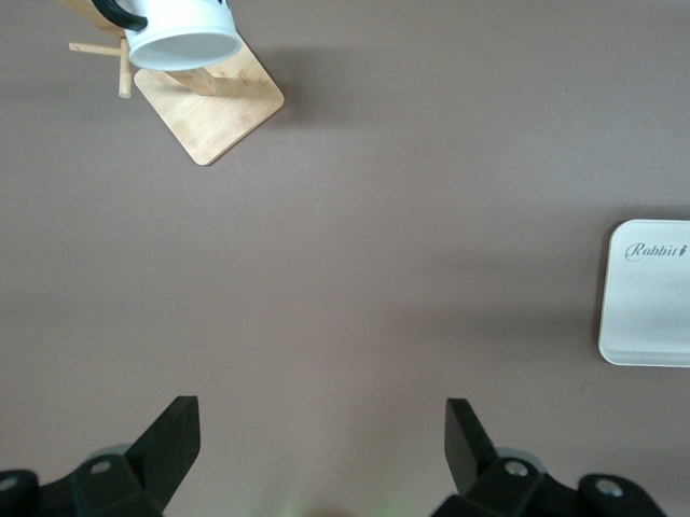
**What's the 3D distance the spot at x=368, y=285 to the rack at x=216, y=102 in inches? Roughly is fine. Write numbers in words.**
Fourteen inches.

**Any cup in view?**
Yes.

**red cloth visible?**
No.

